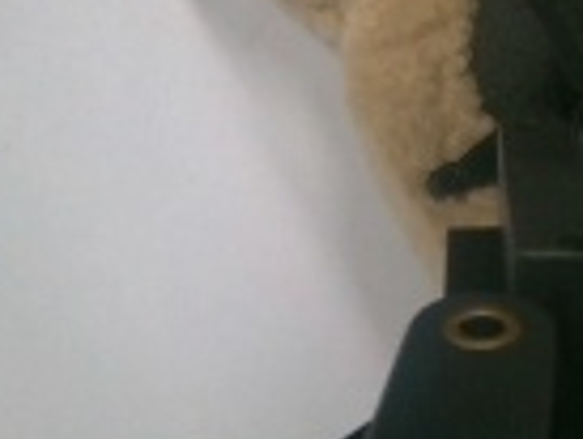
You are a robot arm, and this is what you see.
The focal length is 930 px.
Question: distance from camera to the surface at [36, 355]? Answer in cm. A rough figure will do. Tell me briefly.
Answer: The surface at [36, 355] is at a depth of 18 centimeters.

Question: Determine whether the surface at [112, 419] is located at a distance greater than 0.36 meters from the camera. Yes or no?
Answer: No.

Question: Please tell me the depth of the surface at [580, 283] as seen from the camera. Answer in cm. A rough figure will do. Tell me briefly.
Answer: The surface at [580, 283] lies at roughly 8 centimeters from the camera.

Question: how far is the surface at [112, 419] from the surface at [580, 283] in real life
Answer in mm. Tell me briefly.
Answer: The Euclidean distance from the surface at [580, 283] to the surface at [112, 419] measures 113 millimeters.

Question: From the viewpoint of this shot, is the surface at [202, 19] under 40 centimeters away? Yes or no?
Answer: Yes.

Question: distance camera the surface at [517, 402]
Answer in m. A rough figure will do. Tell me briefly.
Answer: The surface at [517, 402] is at a depth of 0.06 meters.

